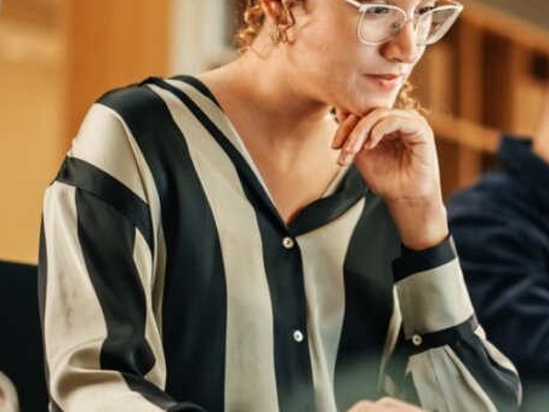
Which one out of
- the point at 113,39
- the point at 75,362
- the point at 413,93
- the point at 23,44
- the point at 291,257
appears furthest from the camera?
the point at 23,44

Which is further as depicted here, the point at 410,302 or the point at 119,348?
the point at 410,302

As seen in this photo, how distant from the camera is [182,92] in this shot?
5.10 feet

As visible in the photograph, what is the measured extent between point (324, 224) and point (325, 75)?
17 cm

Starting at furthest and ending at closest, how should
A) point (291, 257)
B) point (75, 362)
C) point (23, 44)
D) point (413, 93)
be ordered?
1. point (23, 44)
2. point (413, 93)
3. point (291, 257)
4. point (75, 362)

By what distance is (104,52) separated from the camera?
13.9 feet

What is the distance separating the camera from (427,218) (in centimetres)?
160

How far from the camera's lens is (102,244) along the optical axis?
137 cm

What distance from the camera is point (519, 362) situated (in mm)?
2203

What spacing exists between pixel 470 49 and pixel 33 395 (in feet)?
13.3

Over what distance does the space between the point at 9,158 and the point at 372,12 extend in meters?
5.83

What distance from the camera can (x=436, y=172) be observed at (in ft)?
5.29

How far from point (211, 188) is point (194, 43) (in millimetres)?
2744

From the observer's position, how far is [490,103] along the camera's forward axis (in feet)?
18.5

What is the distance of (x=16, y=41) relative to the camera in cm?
678

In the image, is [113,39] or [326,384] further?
[113,39]

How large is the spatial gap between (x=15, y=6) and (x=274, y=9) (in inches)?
195

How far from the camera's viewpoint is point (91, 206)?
4.56ft

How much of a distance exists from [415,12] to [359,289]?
314 mm

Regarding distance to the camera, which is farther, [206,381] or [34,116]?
[34,116]

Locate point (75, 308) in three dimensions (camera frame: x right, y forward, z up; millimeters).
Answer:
(-184, 1340, -95)

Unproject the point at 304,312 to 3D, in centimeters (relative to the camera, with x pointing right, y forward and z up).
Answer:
(3, 155, -11)

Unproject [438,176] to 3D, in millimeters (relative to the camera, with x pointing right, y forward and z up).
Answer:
(186, 1618, 34)
